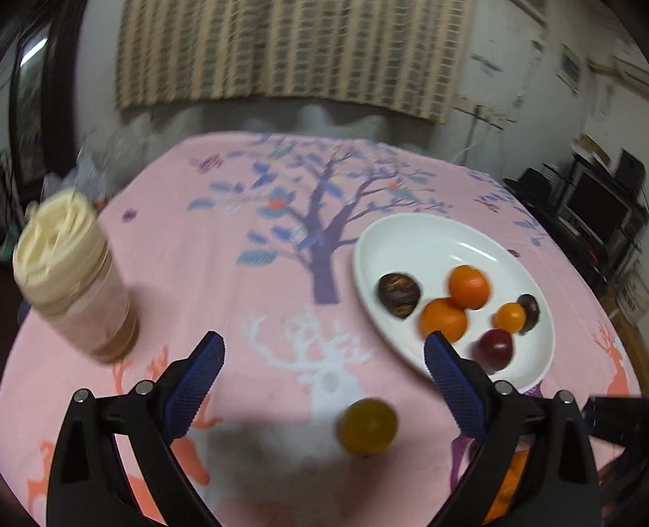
farthest of the spot at (330, 101) and the spot at (207, 379): the spot at (330, 101)
depth at the spot at (197, 142): 500 mm
the spot at (264, 450) range from camera: 132 mm
front-most of the spot at (295, 367), the spot at (424, 191): the spot at (295, 367)
camera depth of the spot at (224, 116): 886 mm
measured distance the spot at (197, 142) to the spot at (207, 379): 583 mm
